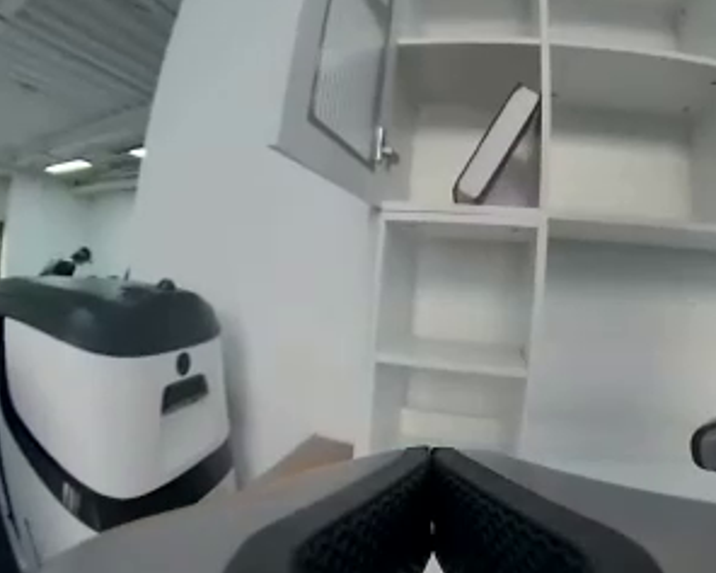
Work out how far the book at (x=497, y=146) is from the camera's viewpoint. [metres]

The depth is 0.531 m.

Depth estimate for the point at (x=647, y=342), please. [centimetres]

Roughly 67.9 cm from the viewpoint.

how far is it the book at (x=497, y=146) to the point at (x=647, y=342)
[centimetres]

Best guess: 59.4 cm.

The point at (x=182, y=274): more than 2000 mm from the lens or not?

no

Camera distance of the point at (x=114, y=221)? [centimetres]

I'd say 408.1 cm.

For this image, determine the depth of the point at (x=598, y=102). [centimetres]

Approximately 64.7 cm.

